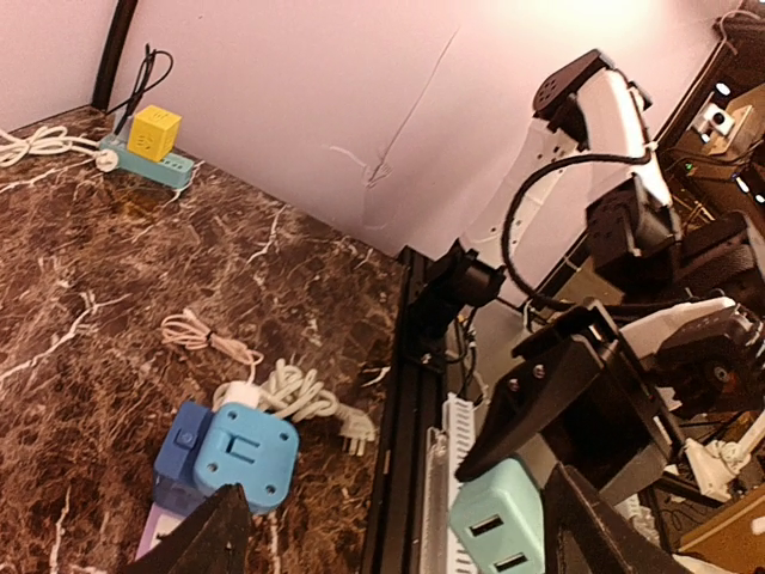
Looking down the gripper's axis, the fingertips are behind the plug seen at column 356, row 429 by 0.227 m.
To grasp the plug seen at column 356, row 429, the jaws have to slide left.
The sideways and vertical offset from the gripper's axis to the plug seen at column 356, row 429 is 0.019 m left and 0.189 m down.
